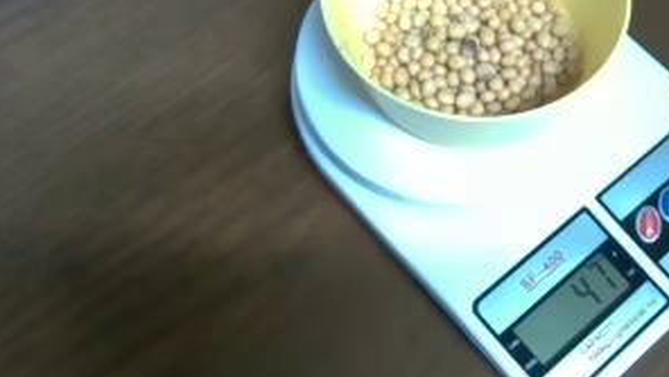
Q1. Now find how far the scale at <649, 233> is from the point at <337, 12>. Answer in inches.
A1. 6.2 inches

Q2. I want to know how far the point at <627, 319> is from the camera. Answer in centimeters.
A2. 28.3 centimeters

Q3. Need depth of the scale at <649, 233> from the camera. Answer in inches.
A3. 11.6 inches

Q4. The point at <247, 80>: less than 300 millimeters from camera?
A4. No

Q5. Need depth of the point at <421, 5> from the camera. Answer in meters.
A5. 0.323 meters

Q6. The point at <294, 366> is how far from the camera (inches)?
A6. 12.2 inches

